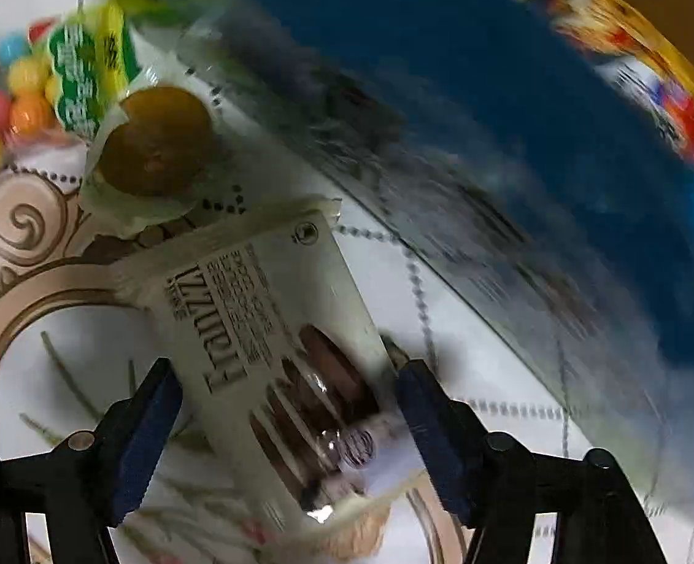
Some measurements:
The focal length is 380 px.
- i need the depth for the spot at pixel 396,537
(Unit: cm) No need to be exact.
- The depth is 11 centimeters.
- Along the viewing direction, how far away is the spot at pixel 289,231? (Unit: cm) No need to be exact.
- That's 10 centimeters.
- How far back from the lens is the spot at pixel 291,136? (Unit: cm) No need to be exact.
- Approximately 11 centimeters.
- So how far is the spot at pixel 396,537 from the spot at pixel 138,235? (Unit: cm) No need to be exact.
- 13 centimeters or so.
